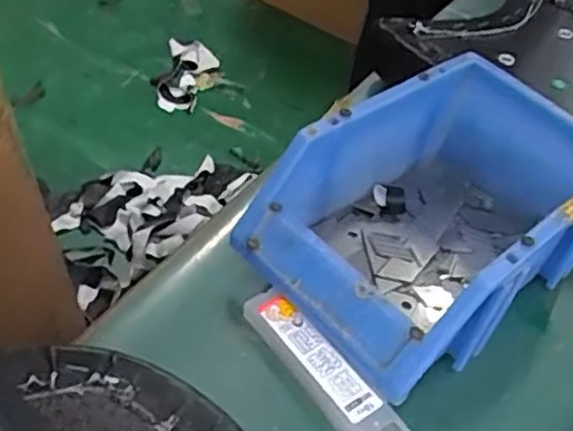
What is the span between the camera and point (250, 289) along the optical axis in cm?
36.6

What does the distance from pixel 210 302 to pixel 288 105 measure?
1308mm

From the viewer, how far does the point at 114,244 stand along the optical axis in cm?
130.7

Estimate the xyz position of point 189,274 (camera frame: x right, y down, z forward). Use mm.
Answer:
(-52, 32, 387)

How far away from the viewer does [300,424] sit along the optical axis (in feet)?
1.06

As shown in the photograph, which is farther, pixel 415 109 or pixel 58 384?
pixel 415 109

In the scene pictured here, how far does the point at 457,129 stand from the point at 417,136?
1.04 inches

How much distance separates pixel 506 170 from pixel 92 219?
1047 mm

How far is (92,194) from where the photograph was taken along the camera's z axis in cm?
139.5

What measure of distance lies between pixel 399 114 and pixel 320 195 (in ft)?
0.21

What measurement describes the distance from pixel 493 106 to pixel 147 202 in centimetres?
101.9

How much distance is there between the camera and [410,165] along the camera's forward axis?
445 mm

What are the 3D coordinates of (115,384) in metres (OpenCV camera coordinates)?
(-0.065, 0.064, 0.270)

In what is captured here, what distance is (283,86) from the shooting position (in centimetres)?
169.3

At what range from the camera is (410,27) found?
48.7 centimetres

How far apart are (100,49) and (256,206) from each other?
1.46 meters

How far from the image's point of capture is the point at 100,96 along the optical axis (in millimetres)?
1608

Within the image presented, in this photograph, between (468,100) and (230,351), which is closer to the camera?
(230,351)

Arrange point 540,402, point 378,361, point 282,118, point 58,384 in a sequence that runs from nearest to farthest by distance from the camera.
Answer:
point 58,384
point 378,361
point 540,402
point 282,118

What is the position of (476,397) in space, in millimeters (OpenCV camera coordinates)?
(92, 88, 344)

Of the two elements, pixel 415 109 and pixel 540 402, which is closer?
pixel 540 402

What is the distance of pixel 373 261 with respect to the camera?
15.46 inches

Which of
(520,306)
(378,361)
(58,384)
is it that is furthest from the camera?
(520,306)
